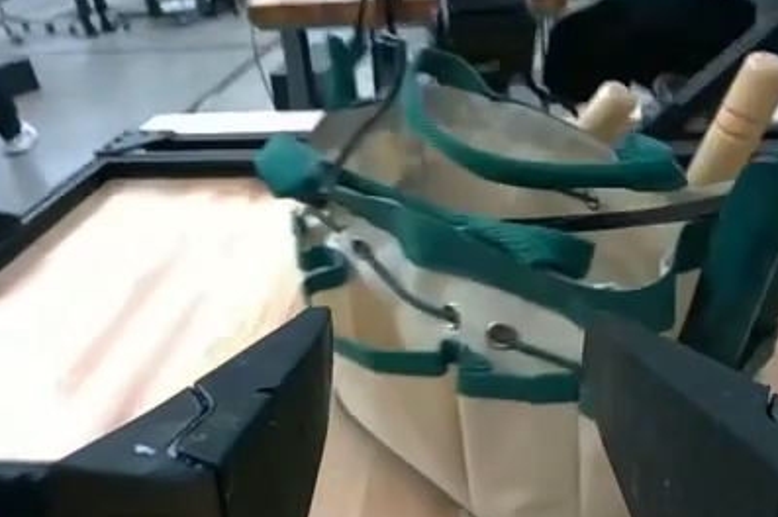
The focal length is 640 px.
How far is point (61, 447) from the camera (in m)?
0.330
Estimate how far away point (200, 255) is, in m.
0.495
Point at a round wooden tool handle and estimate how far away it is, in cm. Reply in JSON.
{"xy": [761, 89], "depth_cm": 21.4}
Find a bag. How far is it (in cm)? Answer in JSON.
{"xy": [490, 232], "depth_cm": 19.5}
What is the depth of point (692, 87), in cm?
53.5
